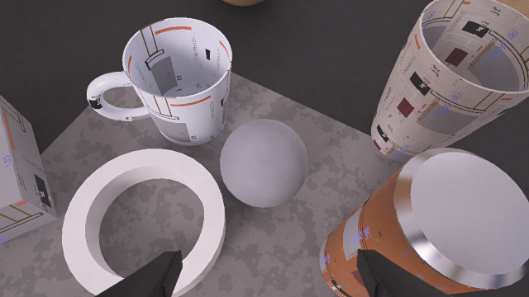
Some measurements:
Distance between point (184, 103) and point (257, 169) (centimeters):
6.3
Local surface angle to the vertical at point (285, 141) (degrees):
67
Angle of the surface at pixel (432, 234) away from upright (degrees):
90
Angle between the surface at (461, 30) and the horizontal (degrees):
87
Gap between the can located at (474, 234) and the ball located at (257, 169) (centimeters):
3.5
